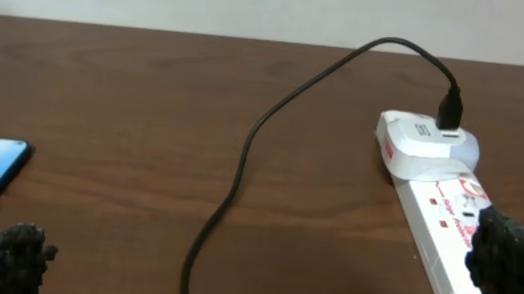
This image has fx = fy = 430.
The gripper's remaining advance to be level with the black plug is 25.9 centimeters.
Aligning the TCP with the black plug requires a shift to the right.
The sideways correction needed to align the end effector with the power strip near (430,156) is 14.5 centimeters right.
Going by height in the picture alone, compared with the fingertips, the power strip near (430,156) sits higher.
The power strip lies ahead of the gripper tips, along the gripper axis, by 22.0 centimeters.
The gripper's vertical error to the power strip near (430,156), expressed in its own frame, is 10.8 centimeters down.
